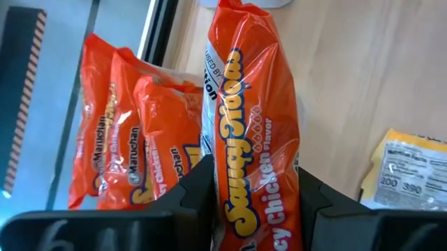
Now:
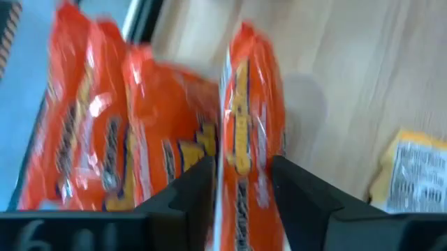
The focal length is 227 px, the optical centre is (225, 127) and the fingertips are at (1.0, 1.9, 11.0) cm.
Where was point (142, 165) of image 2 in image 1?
[155, 167]
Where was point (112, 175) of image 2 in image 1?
[135, 172]
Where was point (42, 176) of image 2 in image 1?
[82, 175]
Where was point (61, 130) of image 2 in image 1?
[95, 138]
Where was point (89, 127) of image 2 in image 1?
[115, 135]
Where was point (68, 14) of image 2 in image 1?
[94, 46]
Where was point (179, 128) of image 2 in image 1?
[183, 135]
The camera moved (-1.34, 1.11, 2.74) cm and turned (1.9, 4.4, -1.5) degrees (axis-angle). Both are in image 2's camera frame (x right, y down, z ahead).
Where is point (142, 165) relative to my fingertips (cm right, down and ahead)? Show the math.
Match in image 1: (155, 167)
Lens distortion: small
Corrected for the turn = (155, 167) rotated by (-1.9, -4.4, 1.5) degrees = (134, 174)
Shift in y = 174 - 165 = 9 px, too small to triangulate
Depth by eye ~ 12.0 cm
Right of the camera = (x - centre x) * depth / focal length = (142 - 225) * 12.0 / 227 = -4.4 cm
Down from the camera = (y - centre y) * depth / focal length = (165 - 127) * 12.0 / 227 = 2.0 cm
Offset = (right, down, depth) - fingertips = (-4.4, 2.0, 12.0) - (1.0, 1.9, 11.0) = (-5.4, 0.1, 1.0) cm
Between the fingers? no
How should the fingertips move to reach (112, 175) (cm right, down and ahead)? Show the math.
Match in image 1: (135, 172)
Lens distortion: small
Corrected for the turn = (135, 172) rotated by (-1.9, -4.4, 1.5) degrees = (112, 179)
Shift in y = 179 - 175 = 4 px, too small to triangulate
Depth by eye ~ 13.7 cm
Right of the camera = (x - centre x) * depth / focal length = (112 - 225) * 13.7 / 227 = -6.8 cm
Down from the camera = (y - centre y) * depth / focal length = (175 - 127) * 13.7 / 227 = 2.9 cm
Offset = (right, down, depth) - fingertips = (-6.8, 2.9, 13.7) - (1.0, 1.9, 11.0) = (-7.8, 1.0, 2.7) cm
Between the fingers? no
